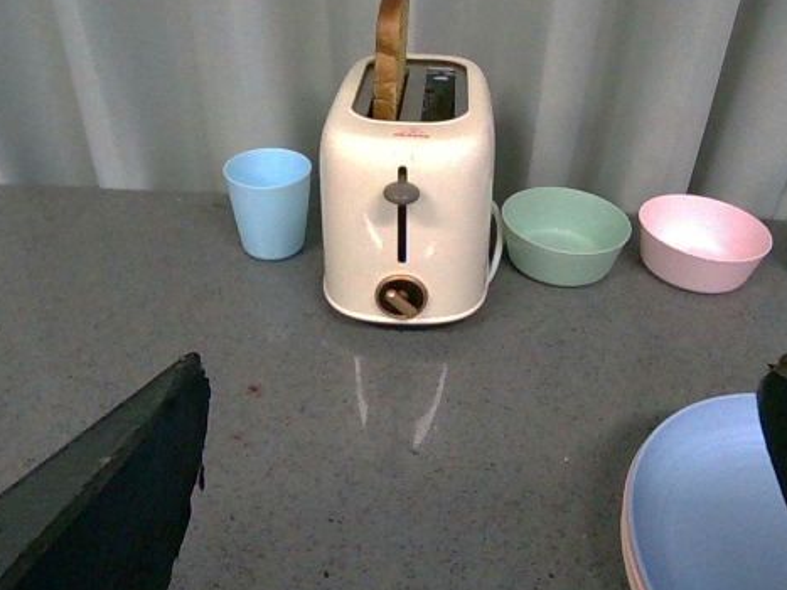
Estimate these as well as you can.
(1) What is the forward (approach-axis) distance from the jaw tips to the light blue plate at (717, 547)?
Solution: Looks like 165 mm.
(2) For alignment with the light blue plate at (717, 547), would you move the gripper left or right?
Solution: Right!
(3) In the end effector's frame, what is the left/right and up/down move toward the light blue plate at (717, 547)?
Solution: You'd move 160 mm right and 275 mm down.
